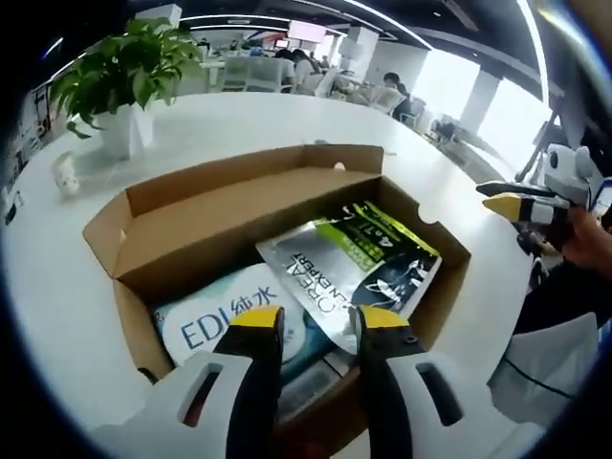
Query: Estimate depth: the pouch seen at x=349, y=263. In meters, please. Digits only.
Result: 0.168
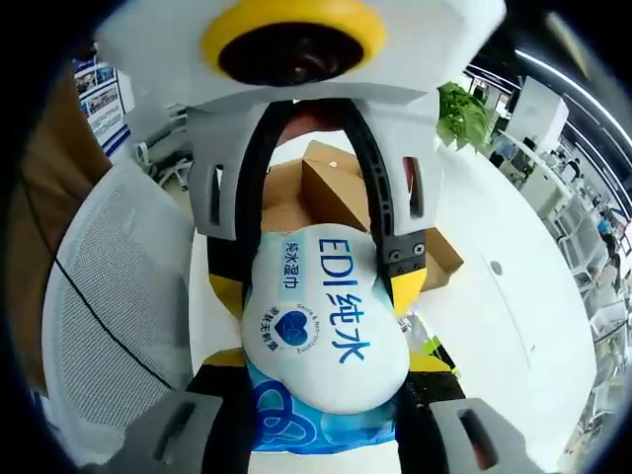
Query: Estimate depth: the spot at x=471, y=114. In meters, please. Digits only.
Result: 0.378
